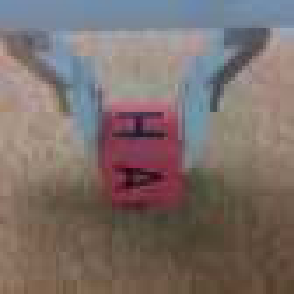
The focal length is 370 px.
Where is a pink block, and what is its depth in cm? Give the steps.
Location: (141, 152)
Edge pixels: (99, 150), (180, 150)
Size in pixels = 180 - 99 = 81 px
True size ≈ 3.6 cm
Distance from the camera = focal length × true size / size in pixels = 370 × 3.6 / 81 = 16.4 cm
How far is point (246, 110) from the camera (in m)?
0.245
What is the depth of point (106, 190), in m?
0.180
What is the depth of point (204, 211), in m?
0.186
